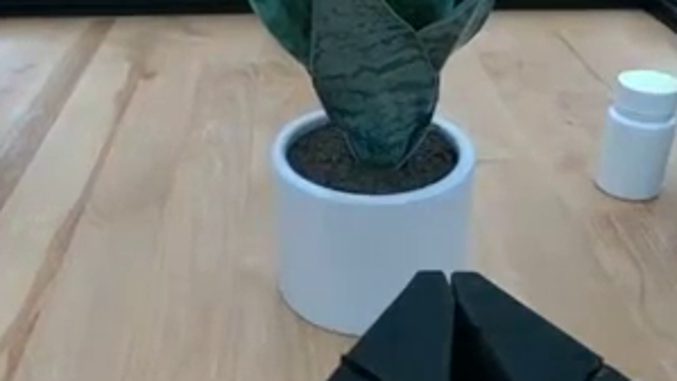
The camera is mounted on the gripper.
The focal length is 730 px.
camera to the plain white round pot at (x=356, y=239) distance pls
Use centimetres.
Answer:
31 cm
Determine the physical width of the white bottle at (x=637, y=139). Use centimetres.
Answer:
4 cm
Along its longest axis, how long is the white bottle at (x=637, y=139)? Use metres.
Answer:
0.08 m
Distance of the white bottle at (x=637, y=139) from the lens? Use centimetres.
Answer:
42 cm
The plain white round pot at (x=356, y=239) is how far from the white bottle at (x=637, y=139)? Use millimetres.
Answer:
200 mm
